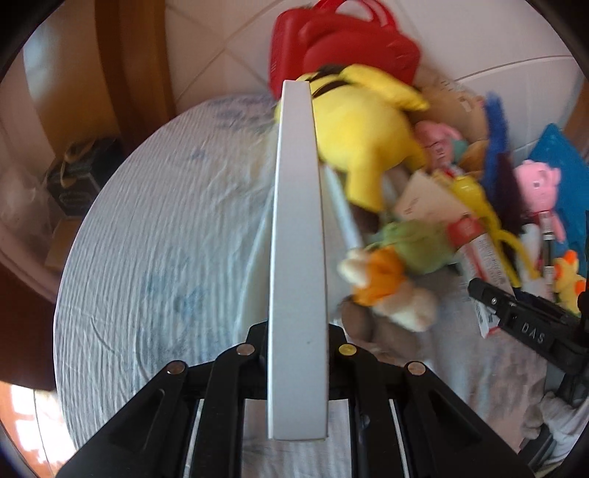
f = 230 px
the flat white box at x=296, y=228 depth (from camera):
74 millimeters
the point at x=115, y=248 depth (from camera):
214 millimeters
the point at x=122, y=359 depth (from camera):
155 millimeters
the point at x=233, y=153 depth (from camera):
315 millimeters
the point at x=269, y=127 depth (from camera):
365 millimeters
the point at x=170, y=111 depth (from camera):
408 millimeters
